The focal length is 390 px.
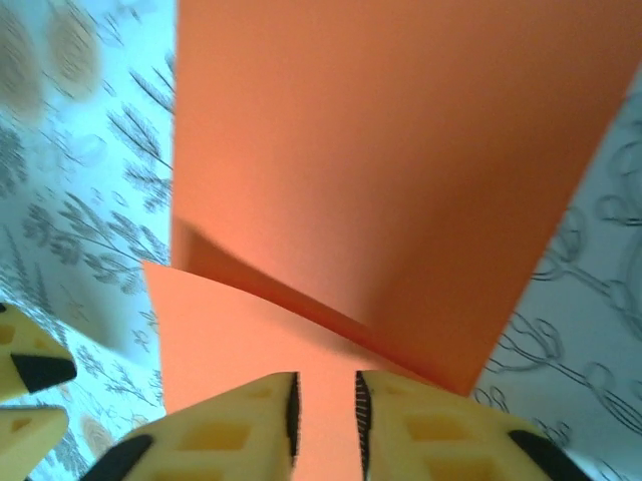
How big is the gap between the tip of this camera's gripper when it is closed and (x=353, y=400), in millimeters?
21

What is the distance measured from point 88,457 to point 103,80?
8.95 inches

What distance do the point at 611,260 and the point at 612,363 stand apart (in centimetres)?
2.1

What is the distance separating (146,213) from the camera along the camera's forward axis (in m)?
0.132

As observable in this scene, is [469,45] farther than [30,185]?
No

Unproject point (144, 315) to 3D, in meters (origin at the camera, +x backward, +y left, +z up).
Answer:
(-0.153, 0.070, -0.029)

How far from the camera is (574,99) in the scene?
0.065 m

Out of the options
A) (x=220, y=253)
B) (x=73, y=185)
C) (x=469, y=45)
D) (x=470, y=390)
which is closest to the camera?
(x=469, y=45)

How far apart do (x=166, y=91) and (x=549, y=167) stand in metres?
0.099

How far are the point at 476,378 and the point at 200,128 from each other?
0.096 meters

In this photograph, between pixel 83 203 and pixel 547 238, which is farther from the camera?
pixel 83 203

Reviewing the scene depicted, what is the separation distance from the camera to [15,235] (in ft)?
0.627

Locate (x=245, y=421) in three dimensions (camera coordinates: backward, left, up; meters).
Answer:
(-0.068, 0.014, -0.032)

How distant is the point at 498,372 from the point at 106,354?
0.170 m

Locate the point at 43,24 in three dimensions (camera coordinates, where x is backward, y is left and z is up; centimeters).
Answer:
(-12.9, 9.4, 7.2)

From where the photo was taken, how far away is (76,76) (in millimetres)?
129

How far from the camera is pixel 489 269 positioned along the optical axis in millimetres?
80

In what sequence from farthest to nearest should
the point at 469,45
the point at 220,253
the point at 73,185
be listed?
the point at 73,185
the point at 220,253
the point at 469,45

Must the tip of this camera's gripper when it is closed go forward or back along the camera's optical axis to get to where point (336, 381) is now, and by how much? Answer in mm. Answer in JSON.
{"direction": "forward", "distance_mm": 18}

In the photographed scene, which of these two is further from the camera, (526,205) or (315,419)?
(315,419)

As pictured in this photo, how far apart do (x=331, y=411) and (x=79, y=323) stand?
0.137 m

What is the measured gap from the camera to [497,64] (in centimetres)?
6.9

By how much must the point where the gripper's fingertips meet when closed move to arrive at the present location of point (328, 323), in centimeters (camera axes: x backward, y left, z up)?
(-1.3, 0.0, 1.3)

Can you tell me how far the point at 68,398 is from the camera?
221 millimetres

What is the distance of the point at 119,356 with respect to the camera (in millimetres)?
174

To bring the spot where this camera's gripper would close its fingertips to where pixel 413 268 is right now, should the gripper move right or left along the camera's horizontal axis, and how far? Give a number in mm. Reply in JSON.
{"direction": "right", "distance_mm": 19}

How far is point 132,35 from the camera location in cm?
11.1
